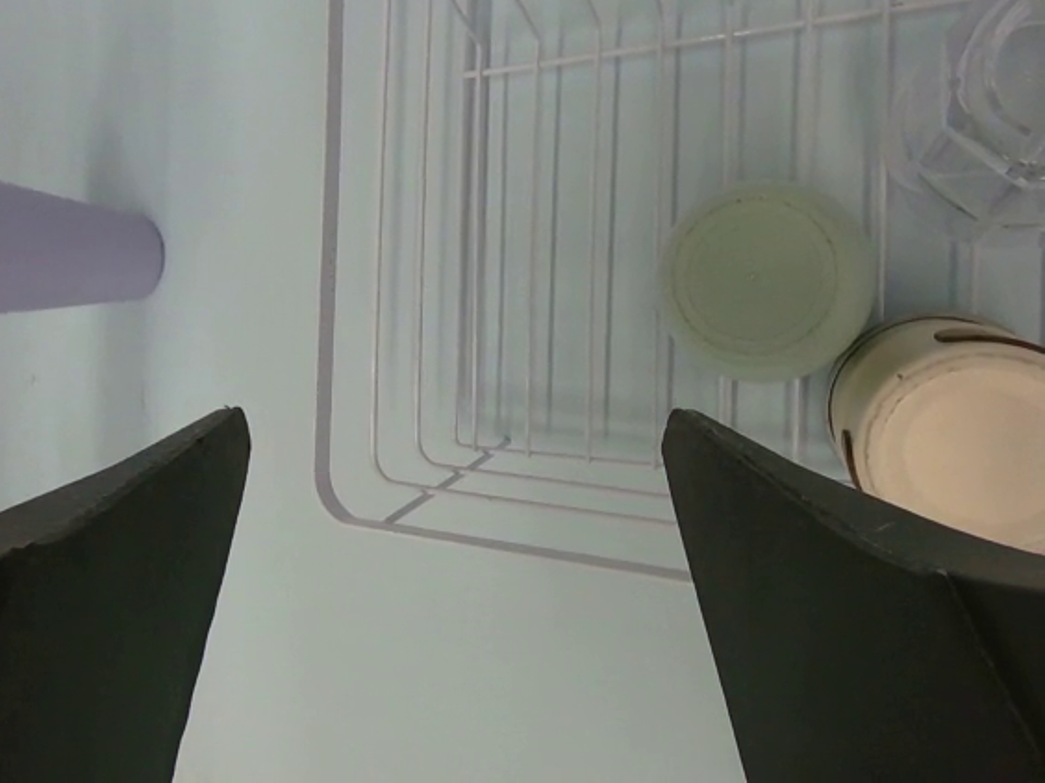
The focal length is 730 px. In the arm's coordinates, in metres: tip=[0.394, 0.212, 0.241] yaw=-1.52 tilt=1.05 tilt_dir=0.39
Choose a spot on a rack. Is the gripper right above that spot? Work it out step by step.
Rack: pixel (417, 265)
Where the gripper would land: (697, 405)
Offset right in the picture ≈ -0.148 m
Offset up in the picture ≈ 0.077 m
Picture right, in the arm's axes = (cos(yaw), sin(yaw)) = (cos(-1.52), sin(-1.52)) = (0.051, -0.999)
Picture up, in the arm's axes = (-sin(yaw), cos(yaw)) = (0.999, 0.051)
Move = offset right × picture right + offset up × picture up = -0.148 × (0.051, -0.999) + 0.077 × (0.999, 0.051) = (0.069, 0.152) m
Goal = tip + move = (0.394, 0.212) + (0.069, 0.152) = (0.463, 0.364) m
Distance to move = √(0.069² + 0.152²) = 0.167 m
Lined up (within 0.02 m)? 0.167 ≥ 0.02, so no
